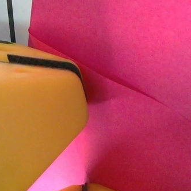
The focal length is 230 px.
<question>distance camera the pink paper @ (172, 59)
(Unit: inches)</question>
<answer>2.3 inches</answer>
<question>Report the depth value at pixel (104, 152). (Unit: inches)</question>
<answer>3.1 inches</answer>
<question>Pixel (88, 96) — depth? (Unit: inches)</question>
<answer>3.1 inches</answer>
<question>What is the depth value of pixel (179, 164)? (Unit: inches)</question>
<answer>2.5 inches</answer>
<question>Pixel (7, 52) is how far from the camera? (Unit: inches)</question>
<answer>2.7 inches</answer>
